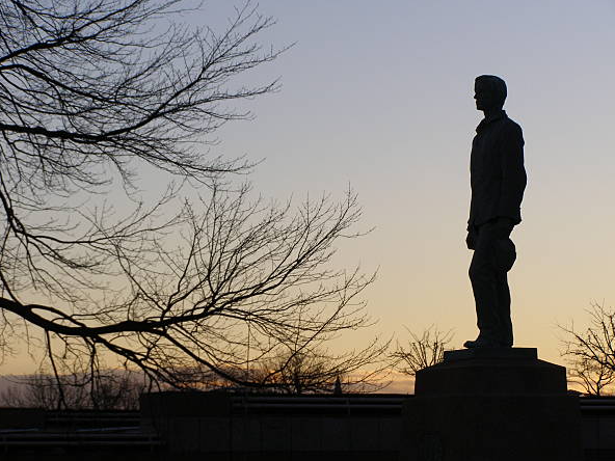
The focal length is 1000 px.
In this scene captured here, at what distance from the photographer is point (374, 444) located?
17.9m

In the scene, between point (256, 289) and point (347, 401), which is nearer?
point (256, 289)

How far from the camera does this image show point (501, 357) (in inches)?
447

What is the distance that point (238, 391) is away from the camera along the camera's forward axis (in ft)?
35.8

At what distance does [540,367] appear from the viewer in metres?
11.3

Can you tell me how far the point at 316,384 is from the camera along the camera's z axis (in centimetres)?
1028

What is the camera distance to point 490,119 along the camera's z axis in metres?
12.1

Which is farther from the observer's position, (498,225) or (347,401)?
(347,401)

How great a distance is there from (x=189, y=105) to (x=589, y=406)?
10.8m

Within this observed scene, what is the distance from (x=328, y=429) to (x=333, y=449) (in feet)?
1.17

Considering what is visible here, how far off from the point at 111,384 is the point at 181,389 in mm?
828

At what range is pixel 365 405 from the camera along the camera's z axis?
18.3 m

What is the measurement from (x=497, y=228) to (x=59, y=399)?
525 centimetres

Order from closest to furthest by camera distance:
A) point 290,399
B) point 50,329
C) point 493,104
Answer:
point 50,329
point 493,104
point 290,399

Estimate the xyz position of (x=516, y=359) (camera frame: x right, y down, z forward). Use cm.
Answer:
(238, 147, 1135)

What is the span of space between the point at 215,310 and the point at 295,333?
2.89 feet

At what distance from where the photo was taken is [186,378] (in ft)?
33.0

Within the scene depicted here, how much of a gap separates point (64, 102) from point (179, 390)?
3.34m

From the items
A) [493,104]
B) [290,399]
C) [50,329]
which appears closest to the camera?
[50,329]

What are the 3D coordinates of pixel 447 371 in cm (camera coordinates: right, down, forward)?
(161, 162, 1154)

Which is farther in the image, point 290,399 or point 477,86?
point 290,399

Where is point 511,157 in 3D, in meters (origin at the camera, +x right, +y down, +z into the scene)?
(2.40, -0.86, 11.77)

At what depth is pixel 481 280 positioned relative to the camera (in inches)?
457
